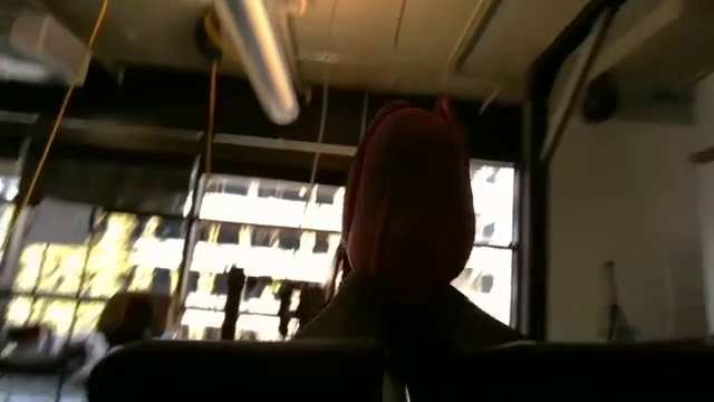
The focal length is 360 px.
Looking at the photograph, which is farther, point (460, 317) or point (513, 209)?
point (513, 209)

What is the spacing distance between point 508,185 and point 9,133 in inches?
185.33

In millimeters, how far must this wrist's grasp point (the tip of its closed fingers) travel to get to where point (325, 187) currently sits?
3417

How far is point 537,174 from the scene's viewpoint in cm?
76.3

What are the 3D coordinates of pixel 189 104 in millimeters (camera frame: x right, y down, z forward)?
(-1601, -936, 3353)

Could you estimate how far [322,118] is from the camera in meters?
3.486

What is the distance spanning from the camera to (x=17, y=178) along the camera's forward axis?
10.305ft

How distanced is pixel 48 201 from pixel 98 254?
64.4 centimetres

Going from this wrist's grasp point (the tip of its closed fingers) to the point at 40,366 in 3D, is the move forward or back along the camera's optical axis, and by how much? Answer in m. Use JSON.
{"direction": "forward", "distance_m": 1.615}

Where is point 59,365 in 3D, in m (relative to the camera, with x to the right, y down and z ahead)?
(-1.472, 0.788, 1.747)

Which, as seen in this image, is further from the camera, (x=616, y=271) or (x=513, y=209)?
(x=513, y=209)

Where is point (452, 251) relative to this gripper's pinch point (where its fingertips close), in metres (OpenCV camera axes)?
(0.011, -0.008, -0.028)

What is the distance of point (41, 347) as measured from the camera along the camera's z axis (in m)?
1.900

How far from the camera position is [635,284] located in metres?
3.048

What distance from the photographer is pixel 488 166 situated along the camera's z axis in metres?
3.757

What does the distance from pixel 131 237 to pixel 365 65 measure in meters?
2.662

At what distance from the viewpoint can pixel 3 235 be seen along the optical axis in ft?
10.117

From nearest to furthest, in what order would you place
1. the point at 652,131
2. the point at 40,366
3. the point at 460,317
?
the point at 460,317, the point at 40,366, the point at 652,131

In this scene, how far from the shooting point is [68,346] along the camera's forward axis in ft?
6.420

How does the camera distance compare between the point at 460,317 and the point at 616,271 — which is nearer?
the point at 460,317

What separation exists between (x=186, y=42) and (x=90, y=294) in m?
2.347

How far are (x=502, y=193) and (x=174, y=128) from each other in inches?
128.60

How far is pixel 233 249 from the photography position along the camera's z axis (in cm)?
338.5

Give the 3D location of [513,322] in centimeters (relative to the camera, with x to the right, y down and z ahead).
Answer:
(146.5, 112.2, 342.7)

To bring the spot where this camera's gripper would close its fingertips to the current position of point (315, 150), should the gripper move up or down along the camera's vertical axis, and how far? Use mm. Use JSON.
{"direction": "up", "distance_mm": 537}

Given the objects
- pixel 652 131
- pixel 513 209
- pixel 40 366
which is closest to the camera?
pixel 40 366

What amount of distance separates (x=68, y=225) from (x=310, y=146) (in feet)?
7.403
